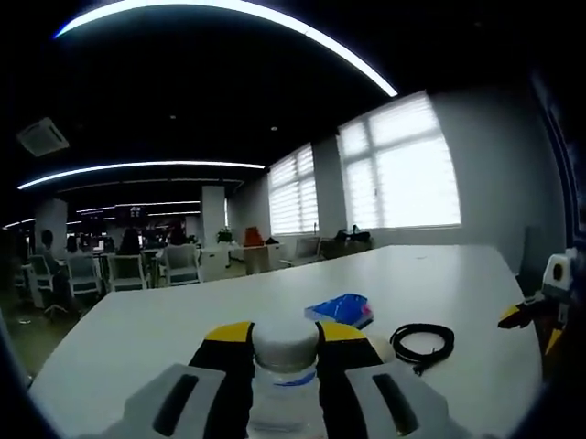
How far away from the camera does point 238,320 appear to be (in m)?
0.476

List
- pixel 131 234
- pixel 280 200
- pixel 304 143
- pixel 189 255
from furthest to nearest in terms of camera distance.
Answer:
pixel 280 200 → pixel 304 143 → pixel 189 255 → pixel 131 234

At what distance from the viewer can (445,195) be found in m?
1.718

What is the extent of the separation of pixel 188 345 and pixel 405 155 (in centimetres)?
286.3

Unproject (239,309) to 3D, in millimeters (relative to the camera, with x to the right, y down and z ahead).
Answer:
(-157, 243, 559)

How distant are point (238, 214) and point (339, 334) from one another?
6.310 meters

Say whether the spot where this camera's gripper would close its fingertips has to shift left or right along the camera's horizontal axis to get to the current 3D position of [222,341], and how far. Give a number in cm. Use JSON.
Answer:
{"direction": "left", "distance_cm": 3.0}

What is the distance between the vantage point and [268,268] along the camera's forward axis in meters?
3.663

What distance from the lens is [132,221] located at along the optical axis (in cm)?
281.1

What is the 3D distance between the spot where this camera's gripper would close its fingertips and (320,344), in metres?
0.046

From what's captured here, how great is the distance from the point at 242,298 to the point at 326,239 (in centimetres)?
261.6

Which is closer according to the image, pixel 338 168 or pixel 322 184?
pixel 338 168

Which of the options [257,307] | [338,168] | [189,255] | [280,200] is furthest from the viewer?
[280,200]

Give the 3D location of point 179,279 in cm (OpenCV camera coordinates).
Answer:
(-156.8, 67.5, 237.4)

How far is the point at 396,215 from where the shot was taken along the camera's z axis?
2.381m

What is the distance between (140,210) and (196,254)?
1711 mm

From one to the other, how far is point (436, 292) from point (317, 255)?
255.4cm

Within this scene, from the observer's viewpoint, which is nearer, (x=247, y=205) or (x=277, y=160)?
(x=277, y=160)

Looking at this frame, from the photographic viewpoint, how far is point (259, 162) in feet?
16.620

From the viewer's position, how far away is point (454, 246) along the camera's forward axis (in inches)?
47.49

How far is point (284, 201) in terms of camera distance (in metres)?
4.920

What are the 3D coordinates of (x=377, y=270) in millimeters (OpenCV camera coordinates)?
(456, 200, 923)

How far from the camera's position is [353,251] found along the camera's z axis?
8.332 feet

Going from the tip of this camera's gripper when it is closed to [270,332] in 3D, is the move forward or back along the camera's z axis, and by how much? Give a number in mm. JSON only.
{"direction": "back", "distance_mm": 38}

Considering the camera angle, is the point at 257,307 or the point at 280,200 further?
the point at 280,200

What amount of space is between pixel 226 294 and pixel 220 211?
5258mm

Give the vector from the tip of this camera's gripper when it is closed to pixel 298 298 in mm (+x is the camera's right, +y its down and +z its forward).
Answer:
(34, 179, 514)
